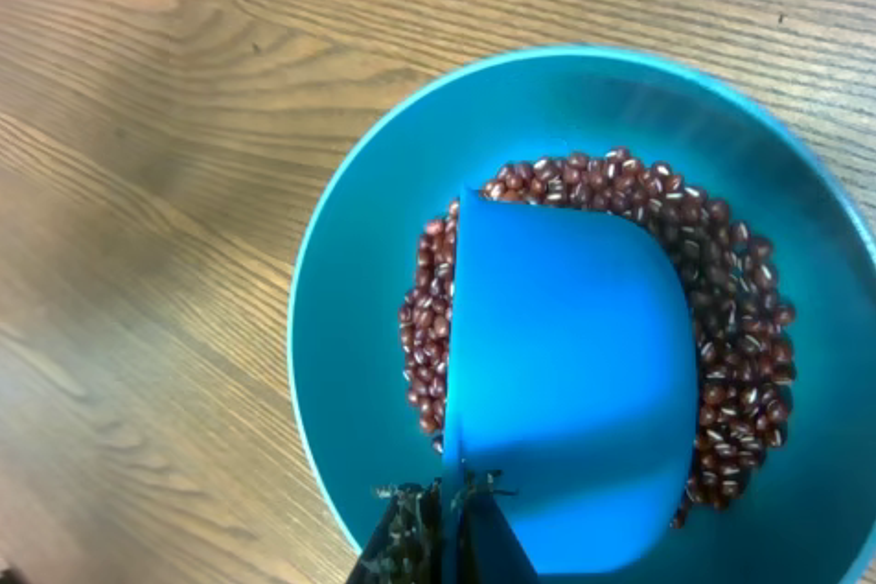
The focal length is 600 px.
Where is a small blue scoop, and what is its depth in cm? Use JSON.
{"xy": [571, 373], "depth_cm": 10.0}
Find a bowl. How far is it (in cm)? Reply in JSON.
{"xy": [760, 566], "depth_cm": 15.8}
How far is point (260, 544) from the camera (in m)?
0.357
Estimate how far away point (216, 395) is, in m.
0.368
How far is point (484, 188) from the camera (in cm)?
21.1
